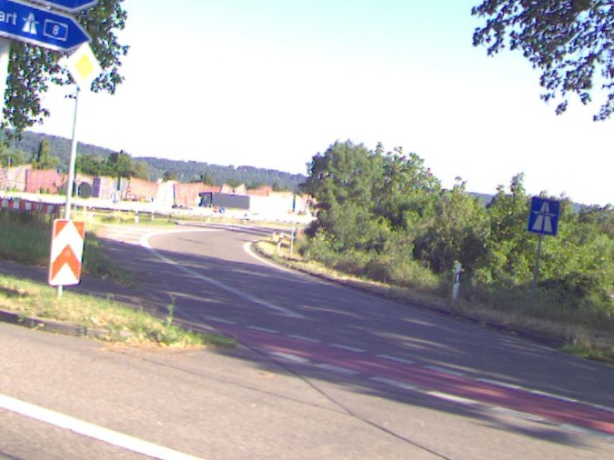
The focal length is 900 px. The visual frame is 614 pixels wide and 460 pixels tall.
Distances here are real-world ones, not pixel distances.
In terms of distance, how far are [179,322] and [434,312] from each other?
10.8 meters

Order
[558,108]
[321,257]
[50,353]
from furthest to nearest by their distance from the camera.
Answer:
[321,257]
[558,108]
[50,353]

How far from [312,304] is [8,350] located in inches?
412

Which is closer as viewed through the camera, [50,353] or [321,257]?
[50,353]

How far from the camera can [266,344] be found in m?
11.3

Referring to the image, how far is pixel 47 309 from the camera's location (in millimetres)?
10351

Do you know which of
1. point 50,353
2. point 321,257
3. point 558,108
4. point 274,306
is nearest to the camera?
point 50,353

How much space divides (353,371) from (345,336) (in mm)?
3235

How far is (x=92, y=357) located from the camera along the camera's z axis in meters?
8.63

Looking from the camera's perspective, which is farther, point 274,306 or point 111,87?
point 111,87

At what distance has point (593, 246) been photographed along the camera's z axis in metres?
36.6

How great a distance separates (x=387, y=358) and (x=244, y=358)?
8.04 ft

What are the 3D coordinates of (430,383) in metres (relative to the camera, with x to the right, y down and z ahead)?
(1.39, 1.65, 10.12)

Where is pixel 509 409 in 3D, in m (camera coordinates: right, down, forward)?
(2.06, 1.75, 9.15)

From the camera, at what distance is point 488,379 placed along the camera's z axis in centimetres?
1112

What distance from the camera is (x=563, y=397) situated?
1048cm

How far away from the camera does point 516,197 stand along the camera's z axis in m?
35.0

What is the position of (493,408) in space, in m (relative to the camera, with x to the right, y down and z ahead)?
(1.86, 1.72, 9.00)

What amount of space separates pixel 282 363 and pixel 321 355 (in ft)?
3.48

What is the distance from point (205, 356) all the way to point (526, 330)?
10.7m

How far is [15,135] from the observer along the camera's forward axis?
2774 cm

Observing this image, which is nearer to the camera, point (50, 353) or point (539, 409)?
point (50, 353)

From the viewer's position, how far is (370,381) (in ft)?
31.4
